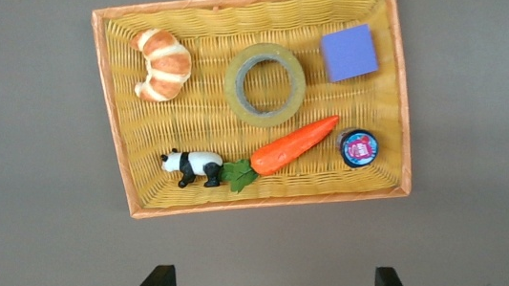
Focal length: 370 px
If the column index for the tape at column 255, row 54 were accidentally copied from the croissant at column 168, row 58, would it be too small or too large, with columns numbered left to right?
too small
If a robot misplaced the croissant at column 168, row 58 onto the tape at column 255, row 54's location, which direction in the image fixes it, right or left?
left
With a single light equally far from each, which of the tape at column 255, row 54 or the basket at column 215, row 27 would shade a bigger patch of the surface behind it?
the basket
